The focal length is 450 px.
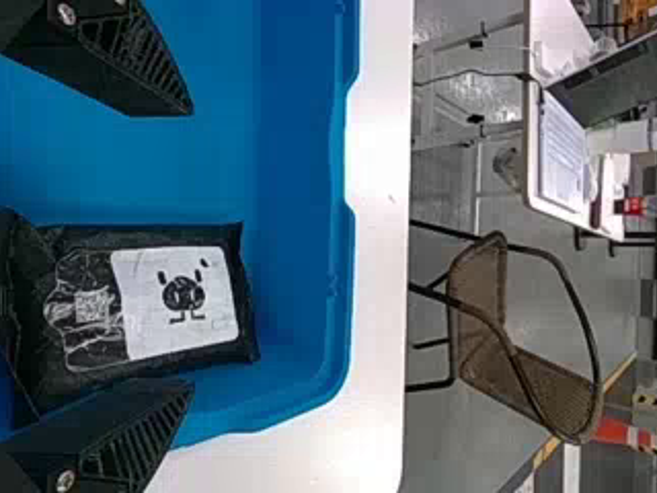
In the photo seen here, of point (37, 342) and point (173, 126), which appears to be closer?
point (37, 342)

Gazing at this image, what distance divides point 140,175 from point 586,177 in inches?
51.42

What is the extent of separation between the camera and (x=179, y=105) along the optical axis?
0.16 meters

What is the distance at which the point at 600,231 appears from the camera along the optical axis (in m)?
1.42

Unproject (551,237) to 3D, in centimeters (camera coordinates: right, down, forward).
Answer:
(182.3, -7.6, 352.8)

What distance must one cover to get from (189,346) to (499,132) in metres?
1.02

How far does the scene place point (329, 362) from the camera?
280 millimetres

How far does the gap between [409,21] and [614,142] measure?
1049mm

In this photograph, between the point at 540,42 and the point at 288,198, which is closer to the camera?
the point at 288,198

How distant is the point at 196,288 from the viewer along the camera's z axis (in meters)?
0.25

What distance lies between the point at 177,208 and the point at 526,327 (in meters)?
3.34

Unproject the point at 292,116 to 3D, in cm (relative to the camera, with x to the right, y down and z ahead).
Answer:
(-2.4, -8.7, 29.9)

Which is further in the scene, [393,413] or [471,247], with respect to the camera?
[471,247]

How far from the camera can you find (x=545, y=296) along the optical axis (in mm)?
3479

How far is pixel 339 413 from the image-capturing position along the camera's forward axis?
0.40 m

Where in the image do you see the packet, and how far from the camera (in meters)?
(136, 309), 0.225 meters

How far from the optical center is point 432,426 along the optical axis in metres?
2.04

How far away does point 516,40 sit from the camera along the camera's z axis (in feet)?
8.84
